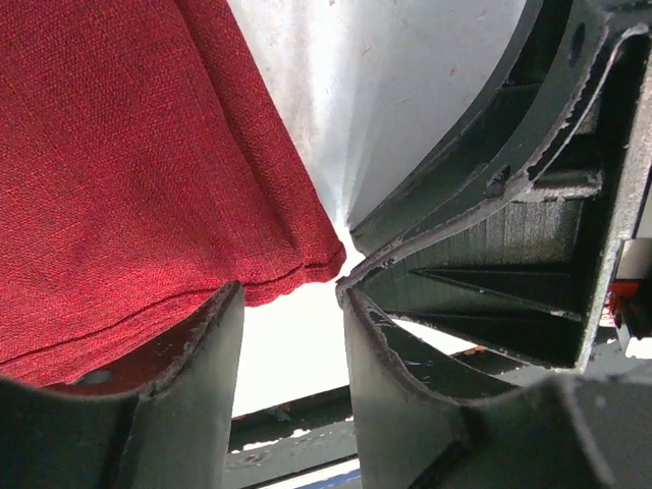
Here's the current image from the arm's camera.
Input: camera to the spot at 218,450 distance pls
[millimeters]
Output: 100 millimeters
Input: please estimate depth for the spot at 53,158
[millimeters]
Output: 134 millimeters
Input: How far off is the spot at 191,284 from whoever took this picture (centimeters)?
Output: 16.7 centimeters
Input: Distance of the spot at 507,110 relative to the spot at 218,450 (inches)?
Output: 5.0 inches
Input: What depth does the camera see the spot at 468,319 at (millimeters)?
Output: 152 millimeters
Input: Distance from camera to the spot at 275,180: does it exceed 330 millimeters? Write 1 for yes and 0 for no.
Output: 0
